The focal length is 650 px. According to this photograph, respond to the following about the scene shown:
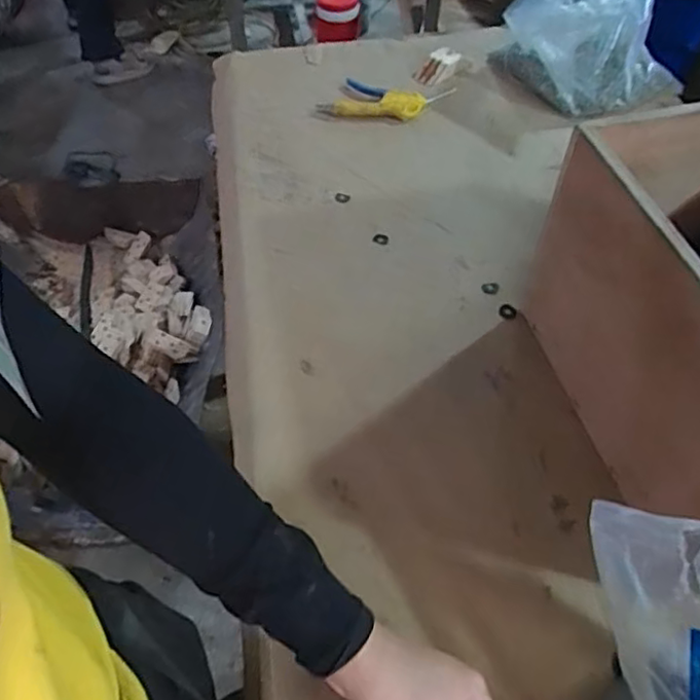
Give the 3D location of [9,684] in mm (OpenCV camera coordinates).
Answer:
(-111, 109, 222)

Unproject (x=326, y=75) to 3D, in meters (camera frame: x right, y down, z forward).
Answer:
(-0.037, -0.423, 0.985)

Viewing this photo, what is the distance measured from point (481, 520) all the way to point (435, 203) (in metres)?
0.407

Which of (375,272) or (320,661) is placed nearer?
(320,661)

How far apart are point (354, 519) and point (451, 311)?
255 mm

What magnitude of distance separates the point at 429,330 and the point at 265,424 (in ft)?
0.649

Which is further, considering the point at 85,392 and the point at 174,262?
the point at 174,262

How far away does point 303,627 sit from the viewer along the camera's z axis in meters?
0.388

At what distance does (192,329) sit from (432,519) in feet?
3.525

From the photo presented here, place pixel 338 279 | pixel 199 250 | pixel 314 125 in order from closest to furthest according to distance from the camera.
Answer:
pixel 338 279, pixel 314 125, pixel 199 250

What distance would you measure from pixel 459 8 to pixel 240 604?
208.8cm

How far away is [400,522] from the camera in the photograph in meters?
0.565

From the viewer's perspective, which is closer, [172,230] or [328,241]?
[328,241]

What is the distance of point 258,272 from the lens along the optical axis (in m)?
0.737

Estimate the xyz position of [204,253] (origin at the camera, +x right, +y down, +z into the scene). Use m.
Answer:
(-0.371, -0.247, 1.659)

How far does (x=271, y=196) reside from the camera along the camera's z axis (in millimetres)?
816

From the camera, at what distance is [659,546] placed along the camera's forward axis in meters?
0.419

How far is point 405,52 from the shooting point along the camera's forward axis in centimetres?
98.7

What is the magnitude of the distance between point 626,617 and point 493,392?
0.261 m

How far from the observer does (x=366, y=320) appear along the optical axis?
0.697 m

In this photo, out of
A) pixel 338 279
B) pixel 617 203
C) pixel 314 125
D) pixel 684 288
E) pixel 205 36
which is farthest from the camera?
pixel 205 36

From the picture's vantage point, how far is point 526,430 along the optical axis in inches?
25.01

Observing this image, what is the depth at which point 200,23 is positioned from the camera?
2609 millimetres
